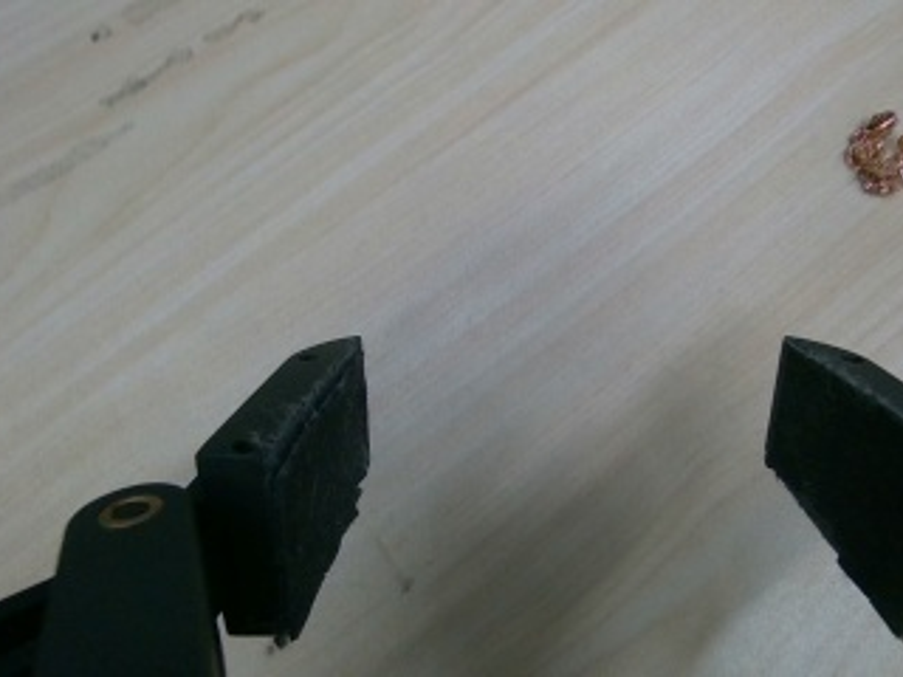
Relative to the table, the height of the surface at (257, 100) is 0.00 m.
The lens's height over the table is 0.14 m.
